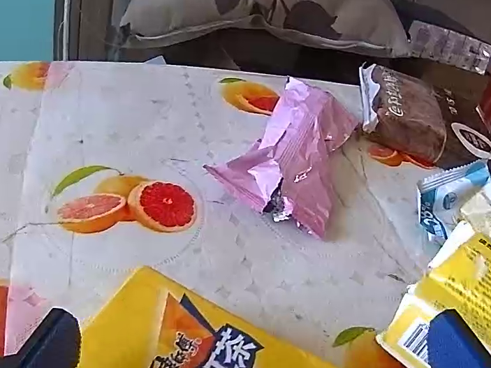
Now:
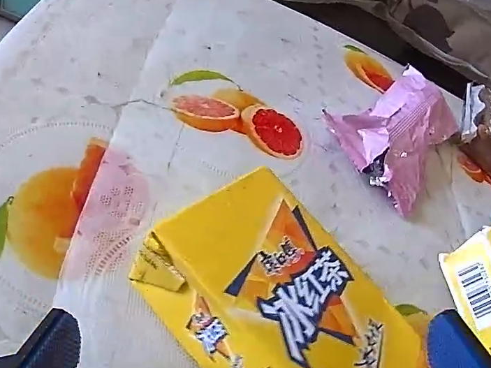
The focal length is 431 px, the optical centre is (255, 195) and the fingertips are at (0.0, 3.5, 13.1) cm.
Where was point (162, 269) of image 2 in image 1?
out of view
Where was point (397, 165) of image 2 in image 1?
[297, 192]
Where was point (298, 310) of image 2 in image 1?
out of view
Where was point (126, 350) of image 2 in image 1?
out of view
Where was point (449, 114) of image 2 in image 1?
[343, 112]
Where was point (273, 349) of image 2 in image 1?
out of view
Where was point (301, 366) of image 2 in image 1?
out of view
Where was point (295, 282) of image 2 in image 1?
out of view
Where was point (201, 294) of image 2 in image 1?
out of view
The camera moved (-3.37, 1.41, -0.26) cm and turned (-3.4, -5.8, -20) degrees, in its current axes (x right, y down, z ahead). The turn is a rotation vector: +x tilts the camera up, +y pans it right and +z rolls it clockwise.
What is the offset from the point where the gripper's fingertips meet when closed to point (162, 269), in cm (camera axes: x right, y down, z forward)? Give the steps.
Same point in image 1: out of view, so can't triangulate
Depth ≈ 12.7 cm
Right of the camera = (x - centre x) * depth / focal length = (162 - 255) * 12.7 / 431 = -2.7 cm
Down from the camera = (y - centre y) * depth / focal length = (269 - 195) * 12.7 / 431 = 2.2 cm
From the fingertips = (right, down, depth) - fingertips = (-2.7, 2.2, 12.7) - (0.0, 3.5, 13.1) = (-2.7, -1.3, -0.4) cm
If I closed now, would that point be between the fingertips? maybe
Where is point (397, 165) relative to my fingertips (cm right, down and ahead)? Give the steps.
Same point in image 1: (297, 192)
Lens distortion: too large to triangulate
Depth ≈ 24.4 cm
Right of the camera ≈ 8.4 cm
Down from the camera ≈ -1.7 cm
From the fingertips = (right, down, depth) - fingertips = (8.4, -1.7, 24.4) - (0.0, 3.5, 13.1) = (8.4, -5.2, 11.3) cm
If I closed now, would that point be between the fingertips? no
